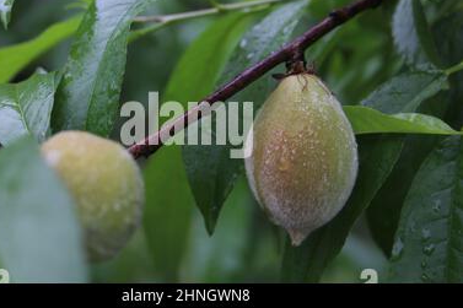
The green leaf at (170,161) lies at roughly 16.6 inches from the camera.
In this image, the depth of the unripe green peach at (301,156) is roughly 11.6 inches.
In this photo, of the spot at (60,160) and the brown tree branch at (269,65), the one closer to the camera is the spot at (60,160).
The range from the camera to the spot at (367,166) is 12.9 inches.
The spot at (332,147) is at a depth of 11.6 inches.
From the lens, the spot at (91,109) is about 12.4 inches away.
